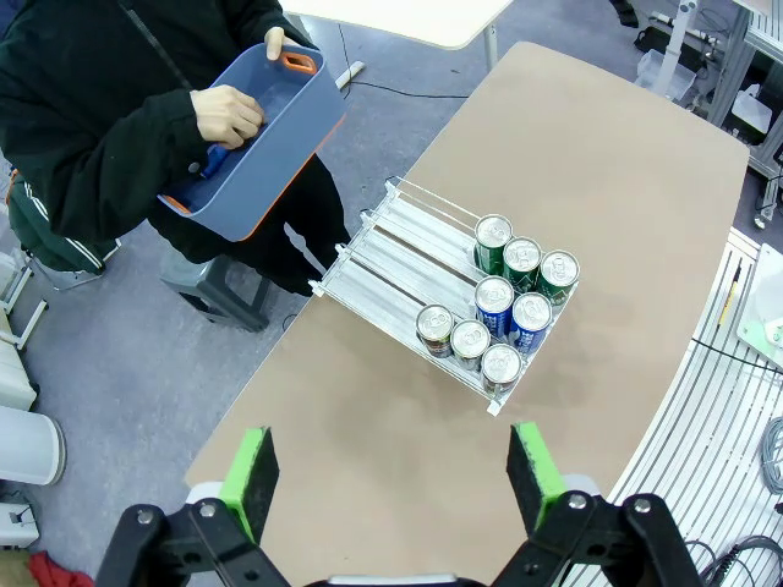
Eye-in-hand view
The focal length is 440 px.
1. I want the one farther from the camera, the rack at (409, 257) or the blue can at (493, 290).
the rack
2. Estimate the blue can at (493, 290)'s real width, not how big it looks in the image. [m] No need to be exact.
roughly 0.04 m
